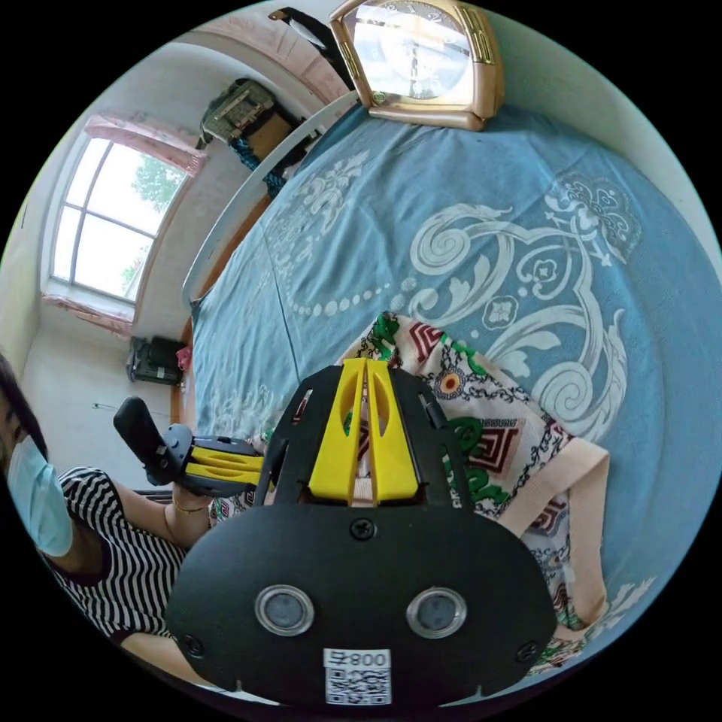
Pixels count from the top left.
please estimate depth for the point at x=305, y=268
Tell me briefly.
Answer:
Estimated at 30.8 centimetres.
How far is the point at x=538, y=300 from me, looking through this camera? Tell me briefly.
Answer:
Maybe 13.2 centimetres.
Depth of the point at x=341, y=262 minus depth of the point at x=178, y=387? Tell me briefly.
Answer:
-272.9 centimetres.
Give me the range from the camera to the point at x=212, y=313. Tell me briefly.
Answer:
It's 53.4 centimetres away.
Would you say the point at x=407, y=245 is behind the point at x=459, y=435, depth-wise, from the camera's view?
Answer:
Yep
